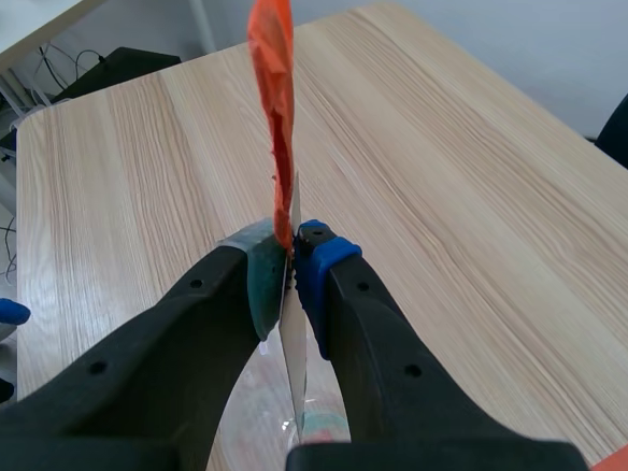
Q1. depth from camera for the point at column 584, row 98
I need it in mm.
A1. 857 mm

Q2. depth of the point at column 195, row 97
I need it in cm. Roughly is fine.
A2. 59 cm

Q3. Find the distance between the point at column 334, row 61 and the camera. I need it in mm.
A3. 601 mm

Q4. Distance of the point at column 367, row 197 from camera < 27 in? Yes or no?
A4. yes

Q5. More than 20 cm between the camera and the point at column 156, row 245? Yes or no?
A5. yes

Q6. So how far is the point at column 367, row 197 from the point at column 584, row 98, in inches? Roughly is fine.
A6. 28 in

